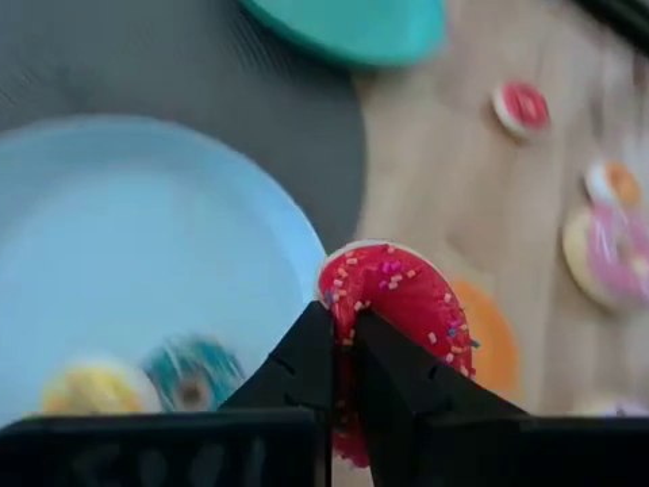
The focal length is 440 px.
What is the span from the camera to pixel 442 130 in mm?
337

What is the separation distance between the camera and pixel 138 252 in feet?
0.669

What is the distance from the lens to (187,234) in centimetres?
21.6

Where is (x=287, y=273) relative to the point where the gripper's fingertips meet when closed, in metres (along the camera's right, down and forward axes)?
(-0.025, -0.004, 0.118)

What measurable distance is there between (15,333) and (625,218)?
39.5 cm

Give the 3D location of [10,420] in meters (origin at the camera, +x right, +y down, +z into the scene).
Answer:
(-0.119, 0.067, 0.159)

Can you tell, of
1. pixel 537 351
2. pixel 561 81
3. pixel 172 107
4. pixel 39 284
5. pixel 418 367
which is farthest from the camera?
pixel 561 81

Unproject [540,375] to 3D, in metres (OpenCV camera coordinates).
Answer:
(0.137, 0.084, 0.281)

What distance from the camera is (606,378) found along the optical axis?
304 mm

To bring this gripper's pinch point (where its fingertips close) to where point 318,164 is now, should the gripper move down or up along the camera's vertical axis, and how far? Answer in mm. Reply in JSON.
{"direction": "up", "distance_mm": 69}

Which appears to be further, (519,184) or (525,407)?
(519,184)

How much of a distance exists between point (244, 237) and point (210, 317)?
46 millimetres

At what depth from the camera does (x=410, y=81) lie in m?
0.345

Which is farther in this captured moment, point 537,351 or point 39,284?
point 537,351

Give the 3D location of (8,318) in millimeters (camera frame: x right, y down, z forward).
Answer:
(-130, 31, 172)

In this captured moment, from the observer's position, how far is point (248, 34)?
0.292 meters

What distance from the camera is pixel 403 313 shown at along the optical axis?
0.333ft

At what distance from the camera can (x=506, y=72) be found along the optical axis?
407 mm

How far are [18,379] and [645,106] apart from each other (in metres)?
0.608

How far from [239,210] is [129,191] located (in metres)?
0.055

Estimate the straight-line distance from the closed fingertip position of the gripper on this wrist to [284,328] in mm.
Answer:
113

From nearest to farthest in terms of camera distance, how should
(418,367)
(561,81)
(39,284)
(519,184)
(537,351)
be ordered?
(418,367) < (39,284) < (537,351) < (519,184) < (561,81)

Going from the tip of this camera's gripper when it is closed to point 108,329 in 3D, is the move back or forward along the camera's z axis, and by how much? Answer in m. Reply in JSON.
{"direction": "forward", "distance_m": 0.076}

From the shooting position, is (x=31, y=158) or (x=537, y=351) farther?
(x=537, y=351)

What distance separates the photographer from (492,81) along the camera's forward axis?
0.392 metres

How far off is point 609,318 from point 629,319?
0.073 feet

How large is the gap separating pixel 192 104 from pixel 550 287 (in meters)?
0.272
